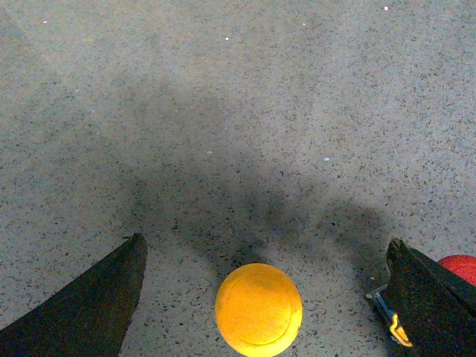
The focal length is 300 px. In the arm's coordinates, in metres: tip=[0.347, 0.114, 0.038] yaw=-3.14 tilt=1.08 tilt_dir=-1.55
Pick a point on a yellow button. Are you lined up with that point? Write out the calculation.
Yellow button: at (259, 309)
Spot straight below the gripper: (258, 274)
Error right in the image: about 0.000 m
Error up in the image: about -0.015 m
Image right, in the arm's axes = (cos(yaw), sin(yaw)) = (cos(-3.14), sin(-3.14)) = (-1.000, -0.002)
Image up, in the arm's axes = (-sin(yaw), cos(yaw)) = (0.002, -1.000)
Move = error right * image right + error up * image up = 0.000 * (-1.000, -0.002) + (-0.015) * (0.002, -1.000) = (0.000, 0.015) m
New position = tip + move = (0.347, 0.114) + (0.000, 0.015) = (0.347, 0.129) m
Distance to move = sqrt(0.000^2 + 0.015^2) = 0.015 m
Lined up (within 0.02 m)? 0.015 < 0.02, so yes
